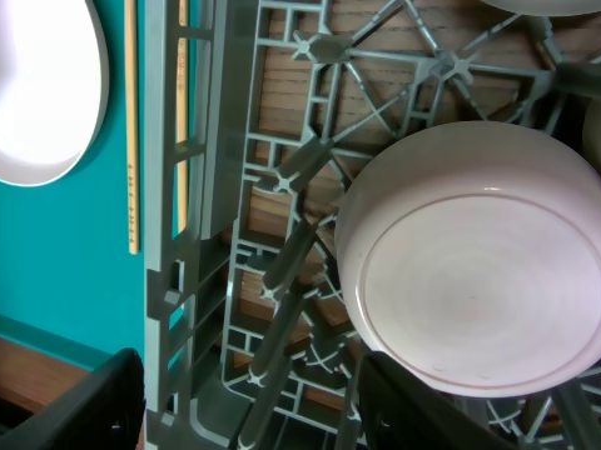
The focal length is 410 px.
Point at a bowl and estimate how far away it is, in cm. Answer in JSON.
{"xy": [486, 261], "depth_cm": 14.2}
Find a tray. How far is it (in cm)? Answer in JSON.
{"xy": [41, 273], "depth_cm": 37.8}
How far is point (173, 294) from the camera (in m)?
0.214
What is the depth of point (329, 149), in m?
0.222
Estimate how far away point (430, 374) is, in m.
0.167
